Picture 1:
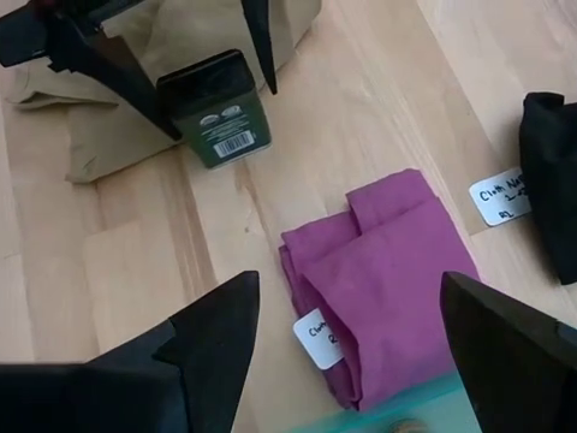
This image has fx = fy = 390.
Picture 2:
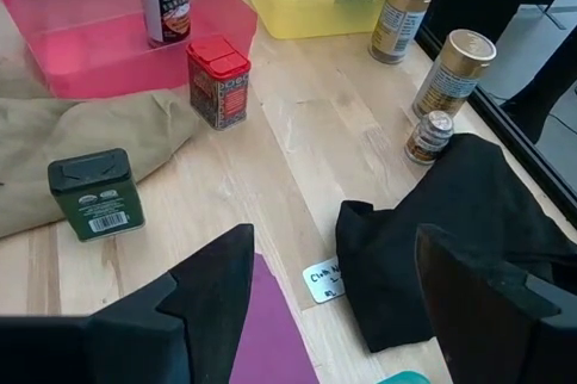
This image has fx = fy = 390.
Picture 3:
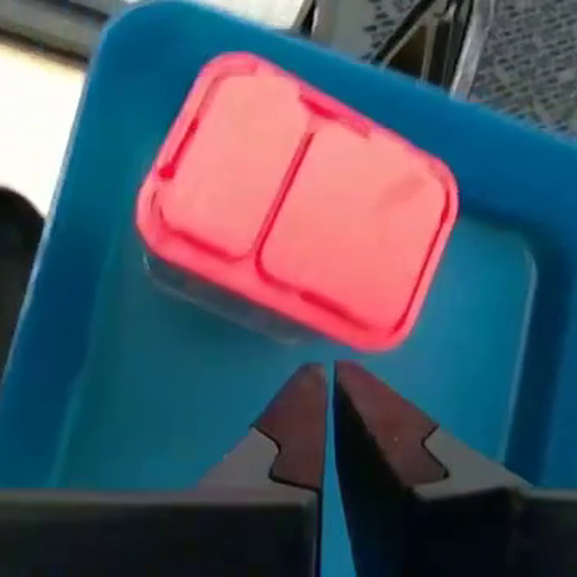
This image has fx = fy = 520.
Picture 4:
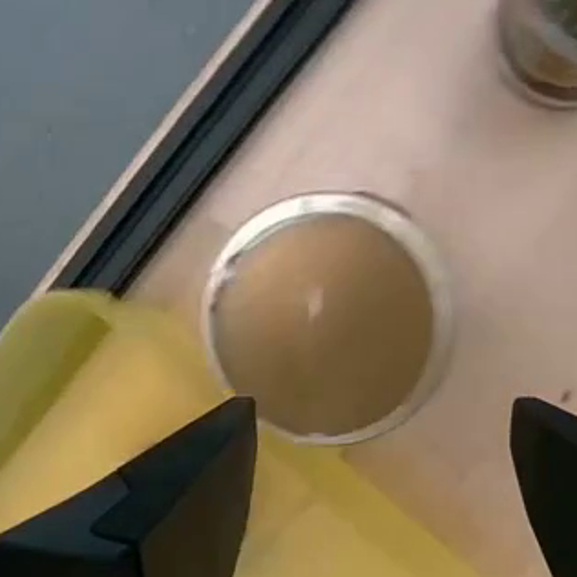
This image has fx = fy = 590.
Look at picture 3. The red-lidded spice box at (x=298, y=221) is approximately 6.3 cm in width.
